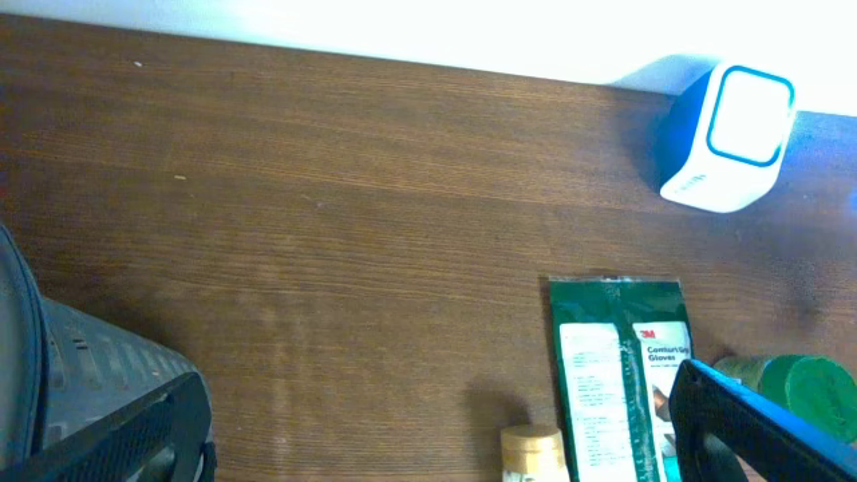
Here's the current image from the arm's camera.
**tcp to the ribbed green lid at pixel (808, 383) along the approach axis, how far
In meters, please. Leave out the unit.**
0.177

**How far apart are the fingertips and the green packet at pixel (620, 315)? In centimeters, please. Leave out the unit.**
35.9

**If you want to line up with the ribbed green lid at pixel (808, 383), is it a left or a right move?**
right

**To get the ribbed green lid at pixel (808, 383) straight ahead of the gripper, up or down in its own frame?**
down

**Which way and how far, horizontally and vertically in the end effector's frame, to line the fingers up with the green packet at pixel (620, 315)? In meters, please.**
right by 0.178, down by 0.167

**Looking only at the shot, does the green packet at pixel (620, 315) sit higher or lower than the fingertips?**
higher

